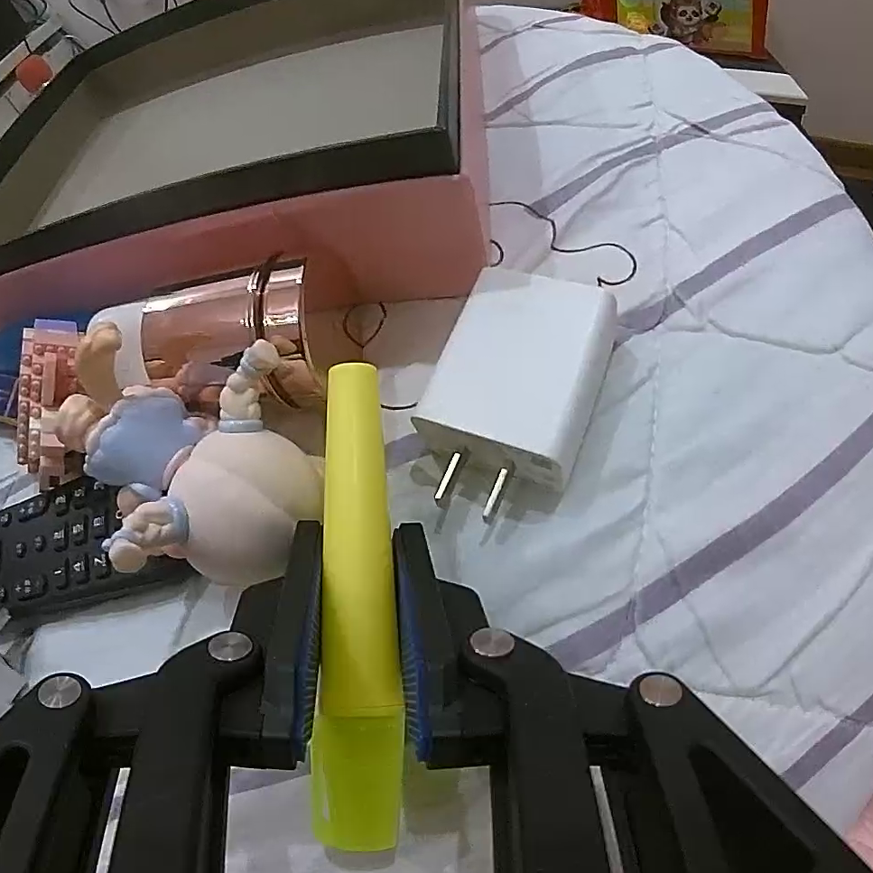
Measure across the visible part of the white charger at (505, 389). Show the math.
True span ≈ 3.9 cm
Edge pixels: (436, 366), (588, 418)
Apparent span = √((588 - 436)² + (418 - 366)²) = 161 px
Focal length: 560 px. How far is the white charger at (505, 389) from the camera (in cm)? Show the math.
Depth = focal length · true span / apparent span = 560 · 3.9 / 161 = 13.6 cm
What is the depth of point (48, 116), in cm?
30.5
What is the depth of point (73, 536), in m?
0.157
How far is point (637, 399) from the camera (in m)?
0.133
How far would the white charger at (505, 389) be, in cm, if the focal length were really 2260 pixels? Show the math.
Depth = focal length · true span / apparent span = 2260 · 3.9 / 161 = 54.7 cm
